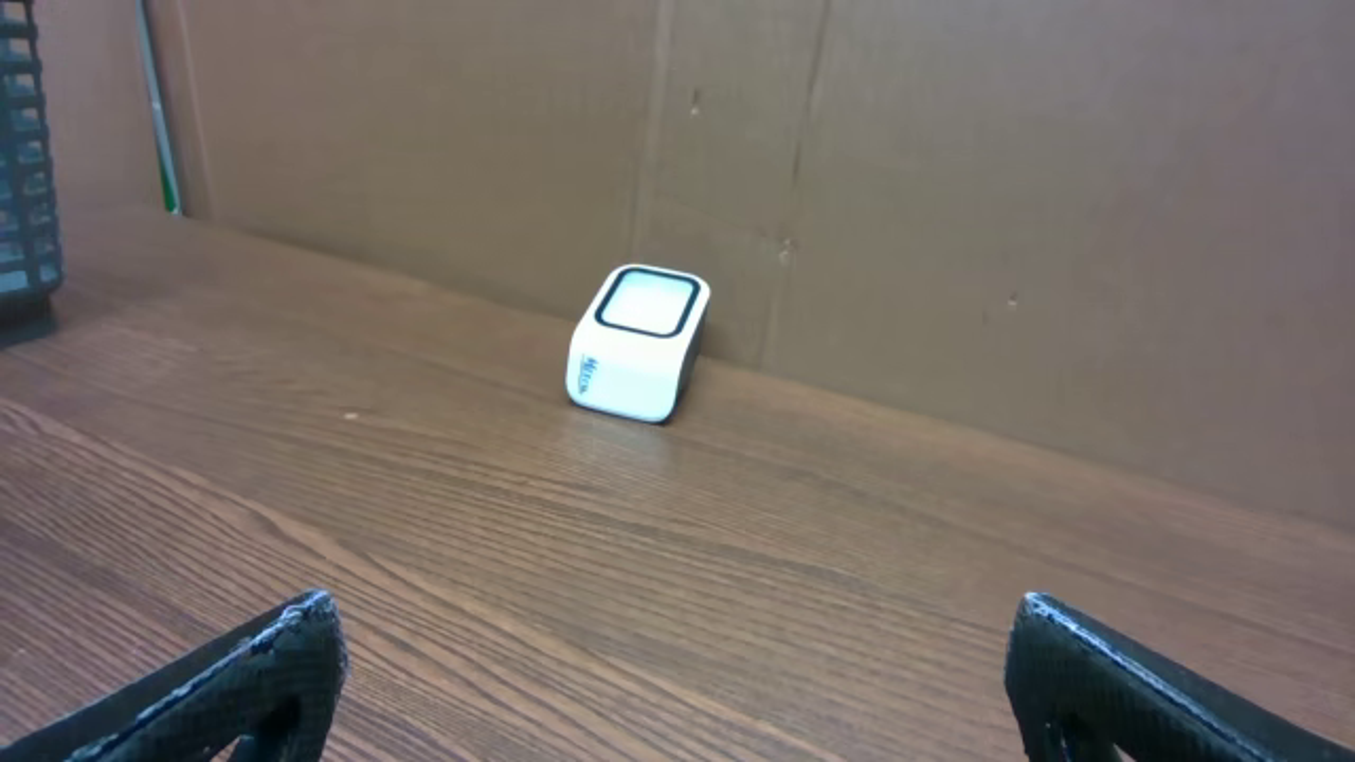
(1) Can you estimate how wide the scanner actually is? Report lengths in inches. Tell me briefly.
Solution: About 4 in.
